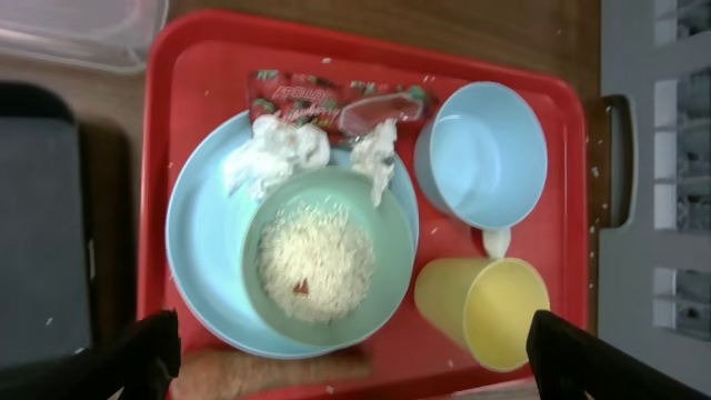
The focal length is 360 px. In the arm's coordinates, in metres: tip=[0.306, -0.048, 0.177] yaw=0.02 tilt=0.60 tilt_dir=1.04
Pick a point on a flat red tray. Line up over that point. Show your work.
Flat red tray: at (194, 67)
Where the gripper would land: (271, 257)
Gap right in the image ≈ -0.056 m
Gap up in the image ≈ 0.135 m
Image right, in the arm's axes = (cos(yaw), sin(yaw)) = (cos(0.02), sin(0.02)) = (1.000, 0.020)
Image up, in the arm's axes = (-sin(yaw), cos(yaw)) = (-0.020, 1.000)
Move = gap right · image right + gap up · image up = -0.056 · (1.000, 0.020) + 0.135 · (-0.020, 1.000) = (-0.059, 0.134) m
Target = tip + move = (0.306, -0.048) + (-0.059, 0.134) = (0.247, 0.086) m
Distance to move = √((-0.059)² + 0.134²) = 0.146 m
Already lined up (within 0.02 m)? 0.146 ≥ 0.02, so no
